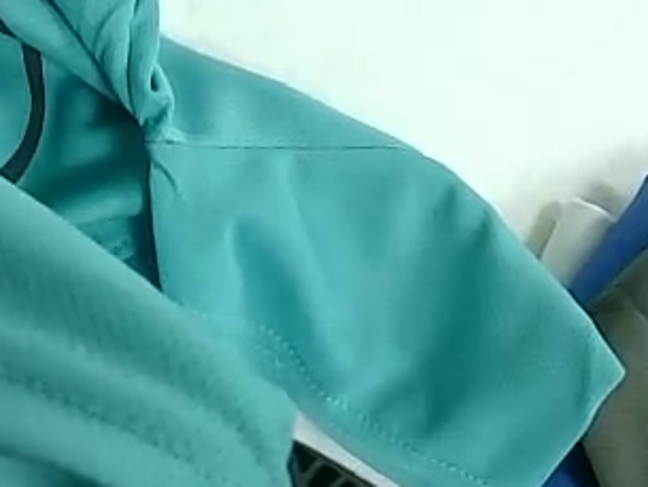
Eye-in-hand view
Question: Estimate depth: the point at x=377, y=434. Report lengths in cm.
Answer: 22.4

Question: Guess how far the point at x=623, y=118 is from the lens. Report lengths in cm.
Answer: 32.6

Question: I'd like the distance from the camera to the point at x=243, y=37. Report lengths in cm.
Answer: 27.1

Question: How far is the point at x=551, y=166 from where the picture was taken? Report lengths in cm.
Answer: 30.8

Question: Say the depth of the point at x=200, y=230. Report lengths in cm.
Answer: 22.0

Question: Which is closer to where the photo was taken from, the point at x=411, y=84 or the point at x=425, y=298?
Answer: point at x=425, y=298

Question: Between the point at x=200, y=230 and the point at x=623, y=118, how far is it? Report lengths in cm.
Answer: 17.0

